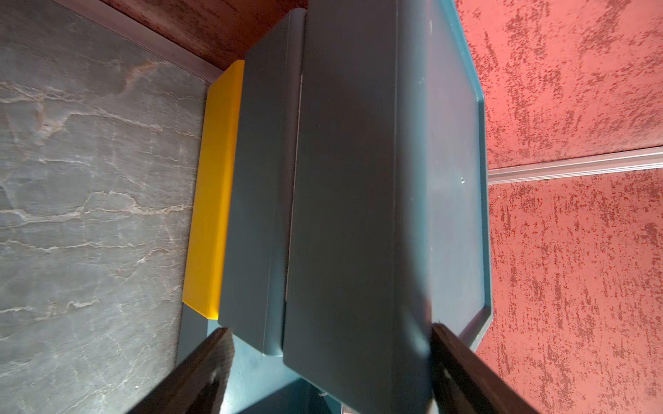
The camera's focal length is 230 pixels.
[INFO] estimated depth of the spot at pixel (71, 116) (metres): 0.175
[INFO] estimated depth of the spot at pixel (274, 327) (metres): 0.128
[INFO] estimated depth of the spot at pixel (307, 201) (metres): 0.125
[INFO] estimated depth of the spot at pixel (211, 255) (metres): 0.184
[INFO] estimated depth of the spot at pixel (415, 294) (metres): 0.084
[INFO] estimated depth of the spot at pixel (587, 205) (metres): 0.528
